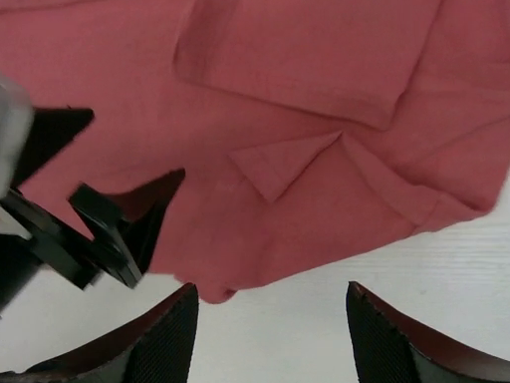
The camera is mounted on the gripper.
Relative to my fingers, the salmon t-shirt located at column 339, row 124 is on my right.
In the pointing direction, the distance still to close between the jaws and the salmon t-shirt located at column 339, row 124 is 0.188 m.
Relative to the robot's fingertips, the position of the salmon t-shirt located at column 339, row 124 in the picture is higher.
